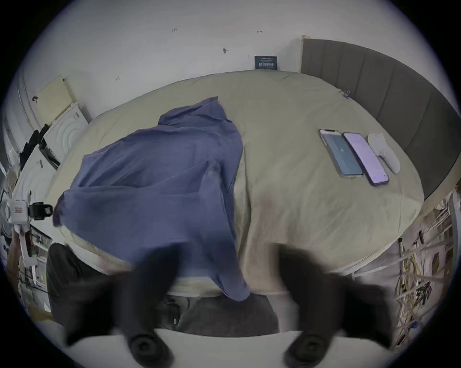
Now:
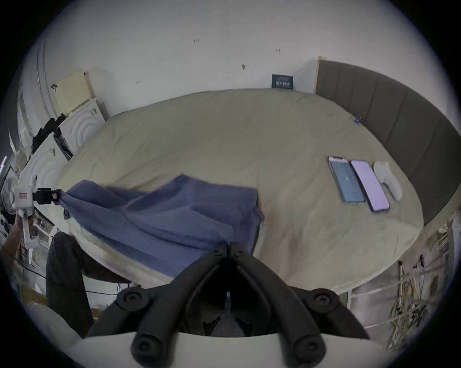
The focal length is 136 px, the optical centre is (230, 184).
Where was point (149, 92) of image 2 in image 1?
[130, 87]
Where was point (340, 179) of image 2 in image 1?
[334, 151]
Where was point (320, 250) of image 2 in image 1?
[321, 229]
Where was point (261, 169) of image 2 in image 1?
[249, 146]
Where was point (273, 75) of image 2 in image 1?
[256, 57]
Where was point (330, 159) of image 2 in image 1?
[322, 132]
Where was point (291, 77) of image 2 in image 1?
[275, 58]
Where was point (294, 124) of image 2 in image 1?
[281, 101]
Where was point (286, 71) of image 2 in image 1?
[270, 52]
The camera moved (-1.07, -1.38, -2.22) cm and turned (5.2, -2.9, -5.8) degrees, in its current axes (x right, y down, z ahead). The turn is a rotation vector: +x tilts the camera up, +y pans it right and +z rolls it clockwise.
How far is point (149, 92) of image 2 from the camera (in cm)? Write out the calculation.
Same point in image 1: (130, 87)
Lens distortion: too large to triangulate
Depth by eye ≈ 95.1 cm
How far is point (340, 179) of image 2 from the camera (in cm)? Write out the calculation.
Same point in image 1: (334, 151)
Lens distortion: too large to triangulate
Depth by eye ≈ 25.1 cm
